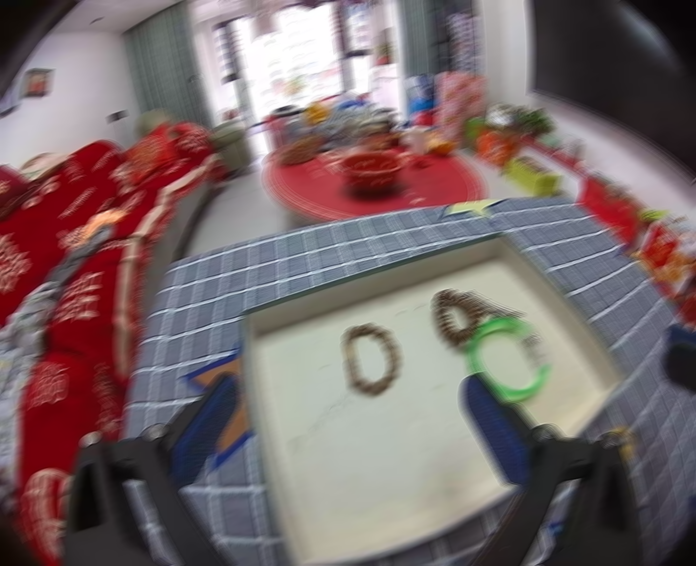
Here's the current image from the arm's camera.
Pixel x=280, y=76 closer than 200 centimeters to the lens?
No

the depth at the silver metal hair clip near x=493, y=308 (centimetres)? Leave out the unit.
23

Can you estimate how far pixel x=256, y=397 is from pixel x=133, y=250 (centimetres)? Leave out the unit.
95

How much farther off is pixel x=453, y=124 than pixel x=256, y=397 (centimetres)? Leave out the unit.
174

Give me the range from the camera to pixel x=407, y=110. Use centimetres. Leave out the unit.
261

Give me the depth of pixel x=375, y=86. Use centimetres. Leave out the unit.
334

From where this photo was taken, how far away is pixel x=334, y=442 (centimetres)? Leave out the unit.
17

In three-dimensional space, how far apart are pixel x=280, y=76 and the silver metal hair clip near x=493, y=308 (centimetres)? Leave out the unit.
468

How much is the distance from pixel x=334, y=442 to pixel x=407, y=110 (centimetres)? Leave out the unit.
347

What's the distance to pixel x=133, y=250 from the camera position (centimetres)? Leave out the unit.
73

